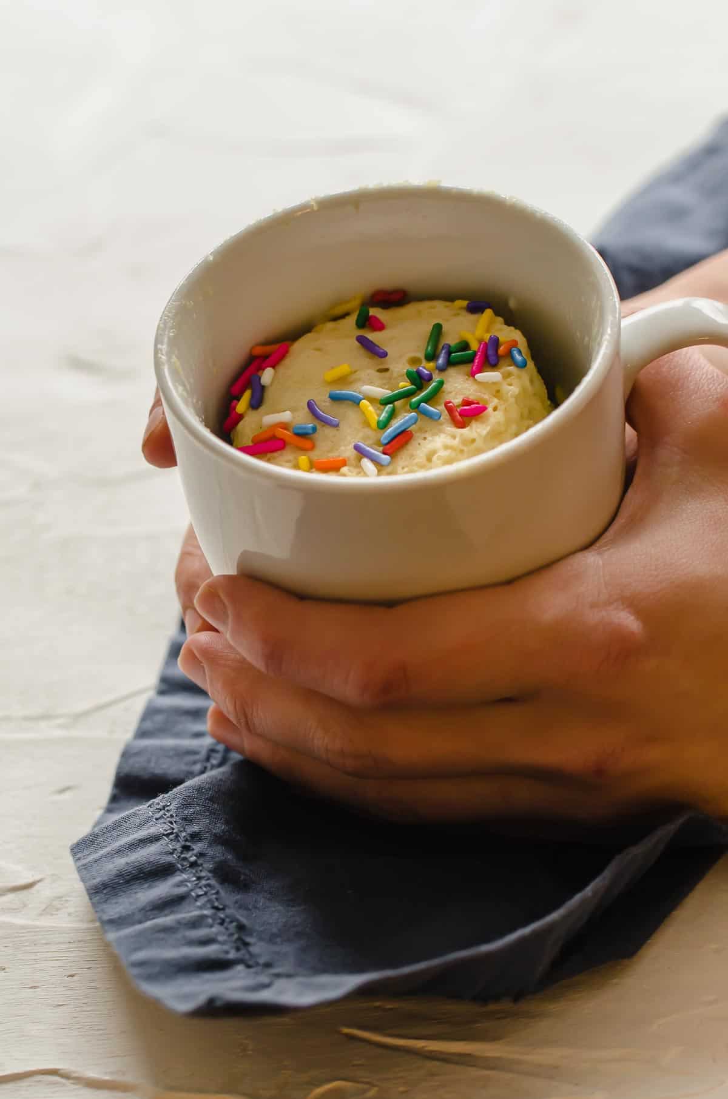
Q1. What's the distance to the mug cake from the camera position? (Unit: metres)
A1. Around 0.393 m.

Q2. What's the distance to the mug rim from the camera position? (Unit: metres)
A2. Around 0.342 m.

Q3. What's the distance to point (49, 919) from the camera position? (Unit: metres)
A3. Around 0.409 m.

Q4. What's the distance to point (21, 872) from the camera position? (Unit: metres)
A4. Around 0.423 m.

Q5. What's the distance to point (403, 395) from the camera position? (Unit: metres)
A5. Around 0.385 m.

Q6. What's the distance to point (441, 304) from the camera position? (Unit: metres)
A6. Around 0.411 m.

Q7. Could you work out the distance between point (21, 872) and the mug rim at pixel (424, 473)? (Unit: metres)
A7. Around 0.153 m.

